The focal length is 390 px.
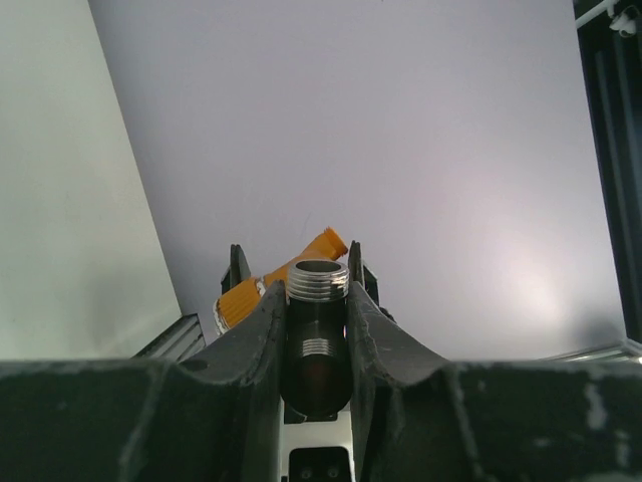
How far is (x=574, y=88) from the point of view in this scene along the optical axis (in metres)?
0.797

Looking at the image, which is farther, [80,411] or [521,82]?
[521,82]

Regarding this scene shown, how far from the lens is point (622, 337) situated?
863 millimetres

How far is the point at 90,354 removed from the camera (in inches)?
19.78

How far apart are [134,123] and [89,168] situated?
253mm

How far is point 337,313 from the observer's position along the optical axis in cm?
12.7

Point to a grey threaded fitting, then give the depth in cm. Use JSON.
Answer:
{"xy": [318, 296], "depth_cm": 12.4}

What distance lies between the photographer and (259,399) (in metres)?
0.074

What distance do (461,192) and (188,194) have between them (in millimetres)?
584

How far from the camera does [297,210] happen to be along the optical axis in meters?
0.836

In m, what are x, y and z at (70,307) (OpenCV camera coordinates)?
(-0.319, 0.083, 0.486)

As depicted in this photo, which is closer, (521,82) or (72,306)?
(72,306)

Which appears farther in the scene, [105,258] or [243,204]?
[243,204]

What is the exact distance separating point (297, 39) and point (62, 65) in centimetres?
42.9

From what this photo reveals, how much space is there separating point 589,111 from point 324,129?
1.809 feet

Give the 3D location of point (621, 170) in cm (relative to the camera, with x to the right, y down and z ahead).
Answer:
(146.2, -35.1, 189.5)

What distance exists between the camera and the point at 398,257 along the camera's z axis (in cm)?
84.9

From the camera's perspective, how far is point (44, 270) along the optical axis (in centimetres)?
45.8
